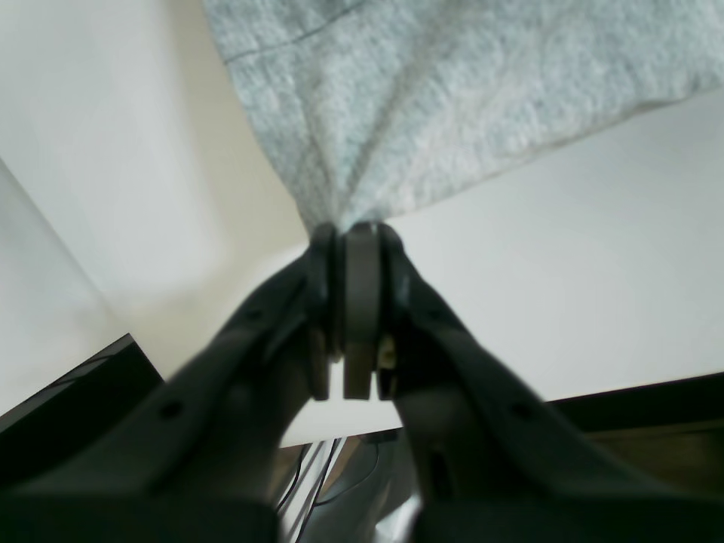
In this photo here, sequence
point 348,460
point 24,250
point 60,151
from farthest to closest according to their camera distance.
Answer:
point 348,460
point 24,250
point 60,151

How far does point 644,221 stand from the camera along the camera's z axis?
0.576 feet

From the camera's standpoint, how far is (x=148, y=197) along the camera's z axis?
0.275 m

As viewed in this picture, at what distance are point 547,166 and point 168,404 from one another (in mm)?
176

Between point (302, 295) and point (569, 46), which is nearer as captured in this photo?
point (302, 295)

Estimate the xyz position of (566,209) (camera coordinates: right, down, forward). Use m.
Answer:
(0.091, -0.028, 0.186)

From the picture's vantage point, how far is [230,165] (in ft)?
0.808

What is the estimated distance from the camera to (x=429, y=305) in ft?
0.304

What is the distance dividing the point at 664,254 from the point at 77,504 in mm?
212

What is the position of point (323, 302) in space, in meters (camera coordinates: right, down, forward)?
(-0.009, 0.007, 0.094)

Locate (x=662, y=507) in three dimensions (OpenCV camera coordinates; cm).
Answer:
(3.1, 2.4, 4.2)

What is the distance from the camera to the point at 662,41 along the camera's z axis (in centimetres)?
14.2

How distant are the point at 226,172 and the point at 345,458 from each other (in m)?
0.594

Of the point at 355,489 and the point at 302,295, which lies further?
the point at 355,489

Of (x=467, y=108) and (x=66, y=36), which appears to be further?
(x=66, y=36)

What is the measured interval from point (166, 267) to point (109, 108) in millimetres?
109

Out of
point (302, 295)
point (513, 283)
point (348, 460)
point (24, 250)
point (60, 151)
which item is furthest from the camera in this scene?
point (348, 460)

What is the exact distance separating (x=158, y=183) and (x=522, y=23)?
0.749ft

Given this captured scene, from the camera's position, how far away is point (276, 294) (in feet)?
0.313

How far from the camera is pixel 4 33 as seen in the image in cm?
26.5

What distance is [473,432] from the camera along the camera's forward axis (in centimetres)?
6.6

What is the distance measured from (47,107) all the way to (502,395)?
0.345 m

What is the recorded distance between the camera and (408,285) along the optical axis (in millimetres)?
95
